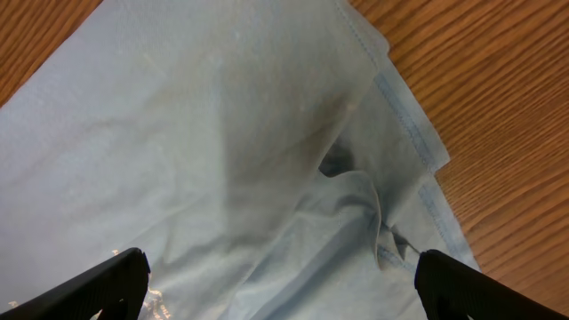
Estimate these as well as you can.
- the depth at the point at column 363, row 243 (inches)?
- Roughly 8.9 in.
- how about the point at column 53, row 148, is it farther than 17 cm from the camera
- Yes.
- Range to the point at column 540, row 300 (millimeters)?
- Roughly 233 mm.
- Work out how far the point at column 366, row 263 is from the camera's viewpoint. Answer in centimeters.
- Roughly 23.2 cm.
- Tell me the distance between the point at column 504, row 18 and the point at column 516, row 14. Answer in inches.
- Roughly 0.3 in.
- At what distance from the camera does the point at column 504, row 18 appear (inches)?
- Roughly 6.8 in.
